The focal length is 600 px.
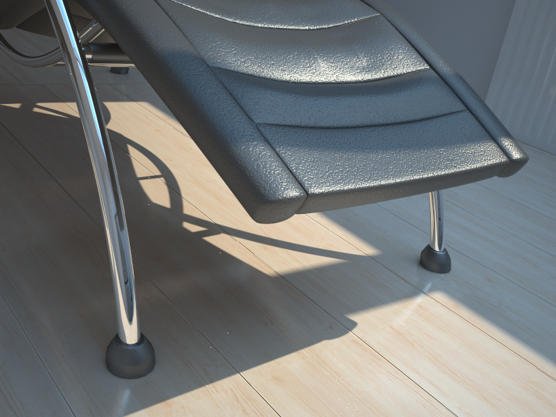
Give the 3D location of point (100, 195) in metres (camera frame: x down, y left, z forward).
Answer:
(-0.02, 0.26, 0.89)

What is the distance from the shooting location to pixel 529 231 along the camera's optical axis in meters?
1.68

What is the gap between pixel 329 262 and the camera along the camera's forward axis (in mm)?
1335

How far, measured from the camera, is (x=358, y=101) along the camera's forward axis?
1003mm

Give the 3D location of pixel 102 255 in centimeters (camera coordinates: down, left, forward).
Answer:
(9, 35, 122)

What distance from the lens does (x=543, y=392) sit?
1.02m

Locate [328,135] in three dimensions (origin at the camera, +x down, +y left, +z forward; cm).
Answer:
(-11, -8, 90)

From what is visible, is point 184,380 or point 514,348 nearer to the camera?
point 184,380

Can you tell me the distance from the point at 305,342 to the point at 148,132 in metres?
1.11

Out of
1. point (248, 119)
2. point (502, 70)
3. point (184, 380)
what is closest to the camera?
point (248, 119)

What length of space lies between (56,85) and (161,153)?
73 centimetres

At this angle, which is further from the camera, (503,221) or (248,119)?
(503,221)

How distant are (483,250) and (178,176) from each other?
0.83 m

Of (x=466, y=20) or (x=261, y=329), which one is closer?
(x=261, y=329)

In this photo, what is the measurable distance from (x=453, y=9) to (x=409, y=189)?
2297 millimetres

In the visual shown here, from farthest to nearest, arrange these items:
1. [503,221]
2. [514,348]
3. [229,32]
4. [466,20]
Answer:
[466,20], [503,221], [514,348], [229,32]

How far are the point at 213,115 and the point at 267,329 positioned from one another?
1.46ft

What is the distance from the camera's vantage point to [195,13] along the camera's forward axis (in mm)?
980

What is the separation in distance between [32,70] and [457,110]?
1.85 meters

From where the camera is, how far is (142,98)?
2282 millimetres

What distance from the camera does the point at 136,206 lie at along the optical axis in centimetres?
144

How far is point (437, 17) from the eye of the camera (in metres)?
2.99

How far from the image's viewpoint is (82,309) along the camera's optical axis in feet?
3.43
